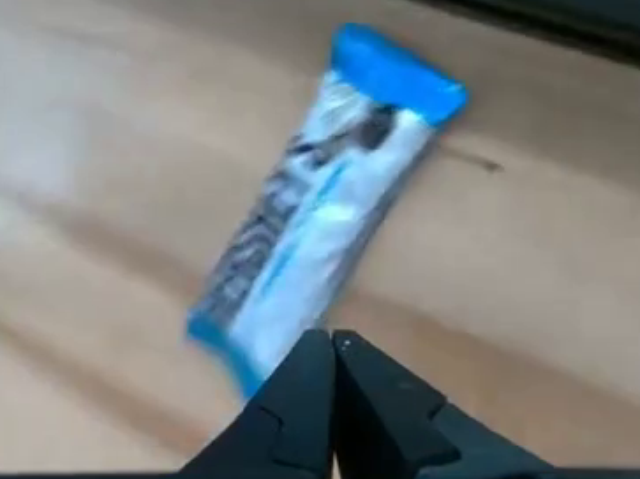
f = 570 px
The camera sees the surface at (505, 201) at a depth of 13.8 centimeters.
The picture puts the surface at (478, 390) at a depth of 14.0 centimeters.
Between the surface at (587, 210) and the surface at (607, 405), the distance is 4.5 centimeters.
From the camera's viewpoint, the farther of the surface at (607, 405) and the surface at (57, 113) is the surface at (57, 113).
